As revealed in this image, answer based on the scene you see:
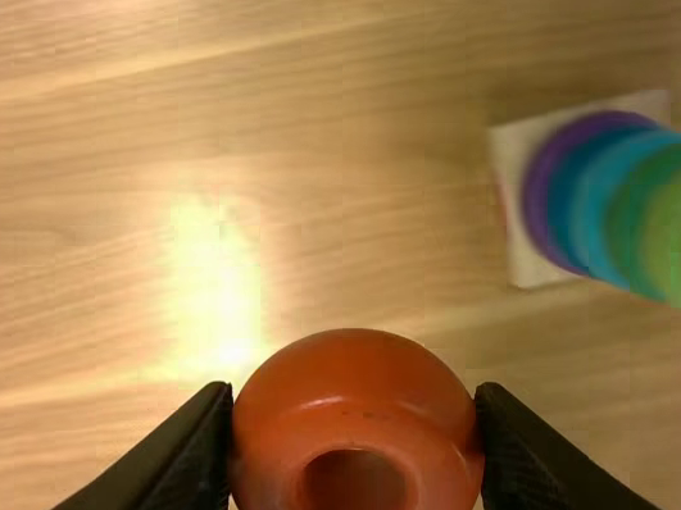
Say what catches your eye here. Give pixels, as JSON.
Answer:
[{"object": "orange ring", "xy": [354, 379]}]

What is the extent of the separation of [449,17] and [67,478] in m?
0.34

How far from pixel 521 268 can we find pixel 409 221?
6.2cm

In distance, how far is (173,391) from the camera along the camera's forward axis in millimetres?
294

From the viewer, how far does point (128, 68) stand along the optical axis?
0.24 m

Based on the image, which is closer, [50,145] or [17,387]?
[50,145]

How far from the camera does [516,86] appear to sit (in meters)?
0.25

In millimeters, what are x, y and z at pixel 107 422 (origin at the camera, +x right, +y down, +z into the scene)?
(-138, 99, 299)

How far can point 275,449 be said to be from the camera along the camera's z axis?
0.08 metres

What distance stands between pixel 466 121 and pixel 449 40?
0.04 metres

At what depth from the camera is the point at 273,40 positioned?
242 mm

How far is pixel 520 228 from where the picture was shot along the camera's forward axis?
0.813 feet

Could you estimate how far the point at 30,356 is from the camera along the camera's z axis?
287mm

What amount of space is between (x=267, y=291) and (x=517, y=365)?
5.93 inches

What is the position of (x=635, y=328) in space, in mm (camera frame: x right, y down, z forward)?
(170, 43, 286)

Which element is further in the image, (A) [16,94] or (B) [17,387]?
(B) [17,387]

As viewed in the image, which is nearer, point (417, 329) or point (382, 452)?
point (382, 452)

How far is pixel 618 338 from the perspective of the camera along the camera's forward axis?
0.945 ft
